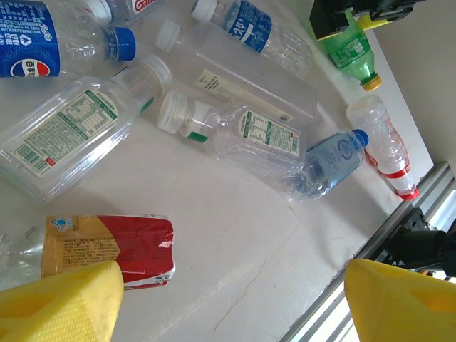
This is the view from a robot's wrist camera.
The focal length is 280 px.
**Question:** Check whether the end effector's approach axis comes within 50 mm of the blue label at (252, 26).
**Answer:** no

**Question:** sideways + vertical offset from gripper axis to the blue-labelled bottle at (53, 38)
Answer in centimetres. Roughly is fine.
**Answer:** 14 cm to the left, 7 cm up

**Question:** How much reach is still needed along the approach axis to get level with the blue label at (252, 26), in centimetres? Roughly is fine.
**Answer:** 29 cm

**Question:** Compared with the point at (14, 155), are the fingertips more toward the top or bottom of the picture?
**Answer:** bottom

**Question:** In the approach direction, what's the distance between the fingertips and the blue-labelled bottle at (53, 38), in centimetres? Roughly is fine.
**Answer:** 17 cm

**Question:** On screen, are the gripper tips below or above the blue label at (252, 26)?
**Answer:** below

